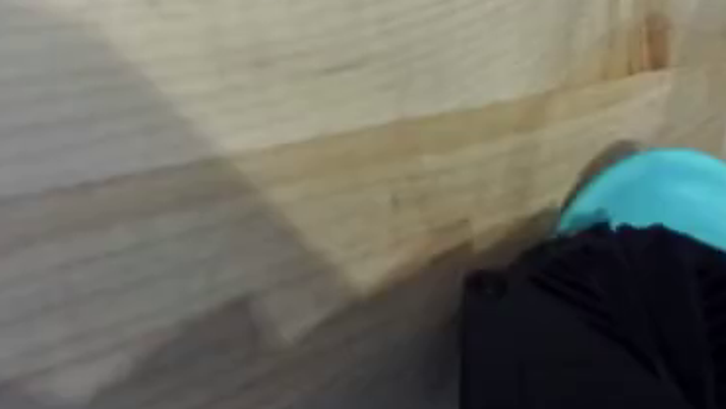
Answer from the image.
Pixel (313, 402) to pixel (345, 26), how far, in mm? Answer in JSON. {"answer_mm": 70}
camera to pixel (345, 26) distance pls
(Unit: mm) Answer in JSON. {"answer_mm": 127}
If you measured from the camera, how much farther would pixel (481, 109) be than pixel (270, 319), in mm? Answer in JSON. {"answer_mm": 33}
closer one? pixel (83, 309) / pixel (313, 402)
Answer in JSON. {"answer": "pixel (83, 309)"}
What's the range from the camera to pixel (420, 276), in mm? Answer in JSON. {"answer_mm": 156}
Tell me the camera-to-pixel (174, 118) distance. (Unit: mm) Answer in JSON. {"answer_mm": 107}
